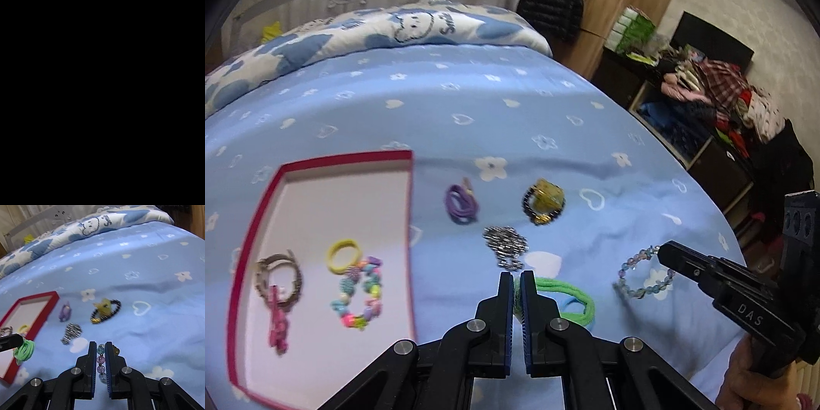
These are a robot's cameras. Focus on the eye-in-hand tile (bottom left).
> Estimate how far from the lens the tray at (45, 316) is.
About 0.324 metres
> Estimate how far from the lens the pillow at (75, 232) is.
About 0.904 metres
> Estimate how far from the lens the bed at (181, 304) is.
About 0.223 metres
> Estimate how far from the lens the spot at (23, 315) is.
About 0.382 metres
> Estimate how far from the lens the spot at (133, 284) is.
About 0.315 metres
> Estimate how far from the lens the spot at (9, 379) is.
About 0.187 metres
